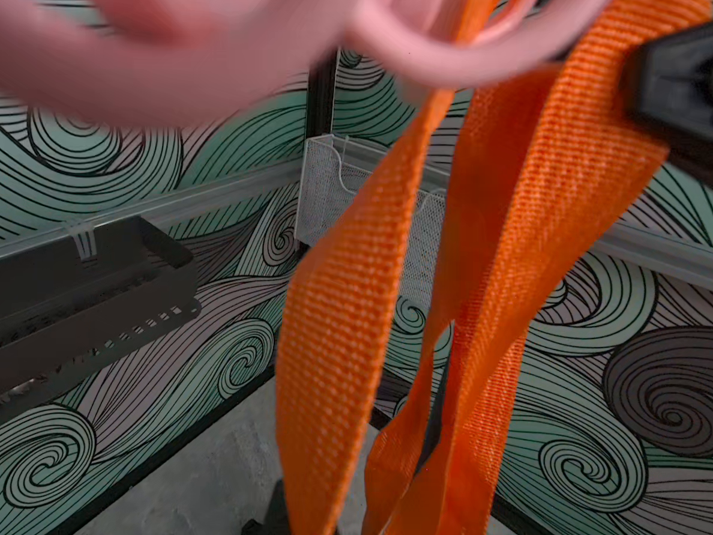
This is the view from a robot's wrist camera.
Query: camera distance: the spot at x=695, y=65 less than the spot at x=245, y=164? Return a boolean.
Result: true
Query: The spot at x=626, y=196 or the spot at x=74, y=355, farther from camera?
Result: the spot at x=74, y=355
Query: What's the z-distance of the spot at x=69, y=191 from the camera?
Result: 39.0 cm
